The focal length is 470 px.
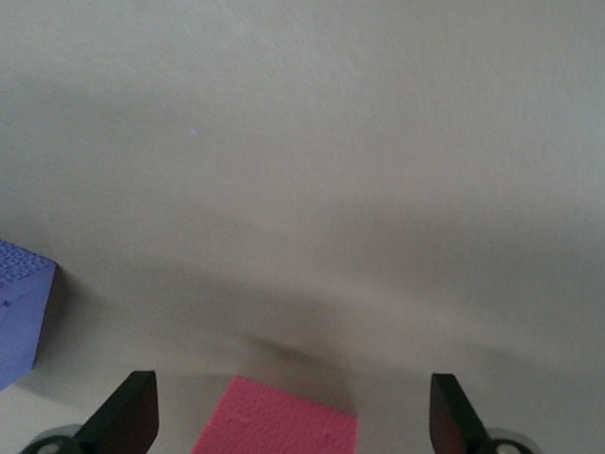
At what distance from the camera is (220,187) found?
19.8 centimetres

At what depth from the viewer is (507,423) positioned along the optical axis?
7.92 inches

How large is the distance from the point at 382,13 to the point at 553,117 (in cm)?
7.5

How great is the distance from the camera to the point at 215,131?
0.194 m

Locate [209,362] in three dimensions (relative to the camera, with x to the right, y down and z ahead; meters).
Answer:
(-0.042, 0.062, 0.217)

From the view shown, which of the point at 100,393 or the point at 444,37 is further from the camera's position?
the point at 100,393

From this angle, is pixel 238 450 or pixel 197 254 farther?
pixel 197 254

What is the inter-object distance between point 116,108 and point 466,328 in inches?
6.80

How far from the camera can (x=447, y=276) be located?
0.628ft

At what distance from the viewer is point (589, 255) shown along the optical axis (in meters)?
0.181

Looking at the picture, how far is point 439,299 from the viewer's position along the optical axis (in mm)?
194

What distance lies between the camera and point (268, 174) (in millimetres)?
194

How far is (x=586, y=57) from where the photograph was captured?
0.166 metres

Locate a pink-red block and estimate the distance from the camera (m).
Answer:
(272,446), 0.179 m

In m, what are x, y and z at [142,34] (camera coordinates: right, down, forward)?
(-0.064, -0.077, 0.190)

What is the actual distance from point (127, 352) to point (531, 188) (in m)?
0.190

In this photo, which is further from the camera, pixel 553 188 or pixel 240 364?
pixel 240 364

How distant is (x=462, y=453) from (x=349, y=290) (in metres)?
0.091
